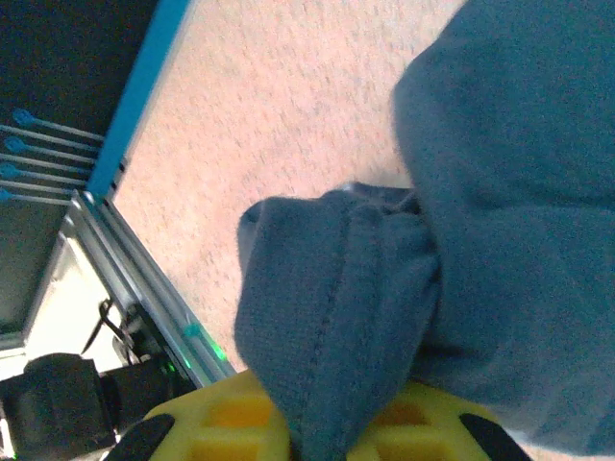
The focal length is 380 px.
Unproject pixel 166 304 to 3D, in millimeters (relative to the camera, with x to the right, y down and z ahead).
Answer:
(-158, 78, 415)

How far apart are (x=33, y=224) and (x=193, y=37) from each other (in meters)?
0.35

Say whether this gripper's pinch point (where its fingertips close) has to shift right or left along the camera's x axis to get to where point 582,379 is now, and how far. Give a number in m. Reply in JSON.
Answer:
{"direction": "right", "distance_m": 0.096}

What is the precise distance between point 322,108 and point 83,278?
1.390 feet

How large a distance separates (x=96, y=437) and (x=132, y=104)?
39.2cm

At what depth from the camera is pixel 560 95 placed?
0.664 ft

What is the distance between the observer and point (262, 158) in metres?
0.34

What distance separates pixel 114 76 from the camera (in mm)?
485

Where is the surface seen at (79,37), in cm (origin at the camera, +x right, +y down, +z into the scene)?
(-26.9, -23.0, 43.5)

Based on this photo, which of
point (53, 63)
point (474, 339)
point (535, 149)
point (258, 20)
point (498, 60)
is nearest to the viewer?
point (474, 339)

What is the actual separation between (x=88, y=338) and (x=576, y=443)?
0.53 m

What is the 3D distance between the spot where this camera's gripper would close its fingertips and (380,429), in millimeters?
34

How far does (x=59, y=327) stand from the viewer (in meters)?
0.56

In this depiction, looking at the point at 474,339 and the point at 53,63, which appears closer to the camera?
the point at 474,339

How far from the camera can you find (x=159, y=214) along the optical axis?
0.42m

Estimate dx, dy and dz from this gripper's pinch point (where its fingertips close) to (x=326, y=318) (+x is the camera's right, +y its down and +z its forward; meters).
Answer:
(0.002, -0.020, -0.028)

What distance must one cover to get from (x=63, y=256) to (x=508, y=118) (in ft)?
1.97

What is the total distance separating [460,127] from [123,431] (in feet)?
1.16

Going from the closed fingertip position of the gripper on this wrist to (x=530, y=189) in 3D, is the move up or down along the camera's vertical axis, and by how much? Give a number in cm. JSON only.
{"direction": "up", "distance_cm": 5.7}

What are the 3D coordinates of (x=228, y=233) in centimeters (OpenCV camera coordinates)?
(-7.7, -0.1, 36.1)

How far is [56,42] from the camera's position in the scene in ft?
1.39

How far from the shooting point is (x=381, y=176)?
10.81 inches

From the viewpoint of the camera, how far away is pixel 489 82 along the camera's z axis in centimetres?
21.2

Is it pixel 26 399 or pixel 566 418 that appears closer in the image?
pixel 566 418

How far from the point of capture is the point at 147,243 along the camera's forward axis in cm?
43.5

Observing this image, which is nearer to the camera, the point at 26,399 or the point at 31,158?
the point at 26,399

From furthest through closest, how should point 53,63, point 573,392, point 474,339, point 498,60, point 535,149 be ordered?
point 53,63
point 498,60
point 535,149
point 573,392
point 474,339
